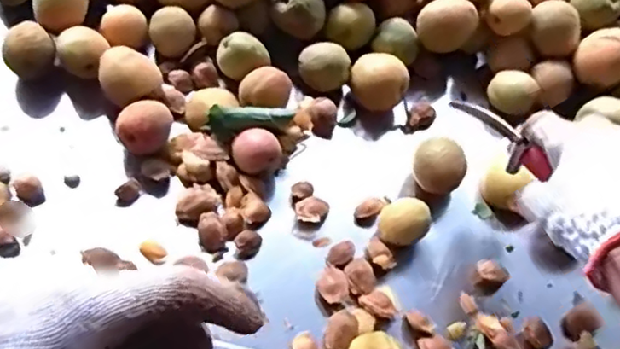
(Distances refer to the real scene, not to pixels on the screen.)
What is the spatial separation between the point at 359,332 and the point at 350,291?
0.098 ft

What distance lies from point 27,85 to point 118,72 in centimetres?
8.1

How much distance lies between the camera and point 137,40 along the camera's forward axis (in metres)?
0.51

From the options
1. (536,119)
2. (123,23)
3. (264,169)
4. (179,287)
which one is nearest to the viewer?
(179,287)

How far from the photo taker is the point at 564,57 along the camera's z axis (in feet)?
1.71

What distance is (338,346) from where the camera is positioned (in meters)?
0.39

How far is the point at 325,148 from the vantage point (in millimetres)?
486

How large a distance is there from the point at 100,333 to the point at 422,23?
382 mm

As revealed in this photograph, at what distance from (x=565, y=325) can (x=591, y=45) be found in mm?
233

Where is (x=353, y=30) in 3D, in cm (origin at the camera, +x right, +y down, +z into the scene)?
(3.7, -12.2, 52.1)

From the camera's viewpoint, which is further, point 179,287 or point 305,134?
point 305,134

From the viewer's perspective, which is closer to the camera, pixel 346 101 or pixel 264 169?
pixel 264 169

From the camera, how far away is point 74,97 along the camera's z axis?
0.48 meters

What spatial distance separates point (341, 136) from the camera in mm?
492

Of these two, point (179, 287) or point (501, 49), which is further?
point (501, 49)

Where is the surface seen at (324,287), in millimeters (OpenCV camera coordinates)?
(10, 76, 407)

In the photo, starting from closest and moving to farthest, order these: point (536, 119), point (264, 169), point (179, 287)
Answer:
point (179, 287)
point (536, 119)
point (264, 169)

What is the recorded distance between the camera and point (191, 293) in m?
0.24

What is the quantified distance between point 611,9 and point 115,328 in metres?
0.48

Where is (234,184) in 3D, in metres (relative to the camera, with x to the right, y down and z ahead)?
(-0.056, 0.008, 0.441)

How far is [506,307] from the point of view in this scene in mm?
422

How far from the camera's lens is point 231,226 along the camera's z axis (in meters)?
0.42

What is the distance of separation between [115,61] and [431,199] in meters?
0.26
